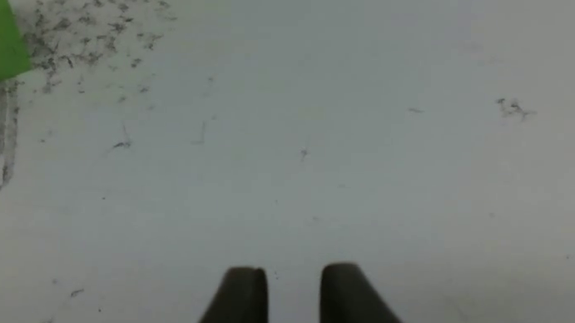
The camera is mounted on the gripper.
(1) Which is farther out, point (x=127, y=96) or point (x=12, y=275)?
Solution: Point (x=127, y=96)
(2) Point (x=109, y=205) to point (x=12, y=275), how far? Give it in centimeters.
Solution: 3.9 cm
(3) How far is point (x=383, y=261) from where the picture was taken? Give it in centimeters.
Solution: 23.9 cm
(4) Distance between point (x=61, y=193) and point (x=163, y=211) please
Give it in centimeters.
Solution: 3.7 cm
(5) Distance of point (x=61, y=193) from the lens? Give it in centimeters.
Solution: 25.9 cm
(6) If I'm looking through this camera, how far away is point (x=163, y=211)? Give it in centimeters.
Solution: 25.4 cm
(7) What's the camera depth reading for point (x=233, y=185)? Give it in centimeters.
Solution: 26.1 cm
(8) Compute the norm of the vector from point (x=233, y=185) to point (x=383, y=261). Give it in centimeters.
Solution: 5.8 cm
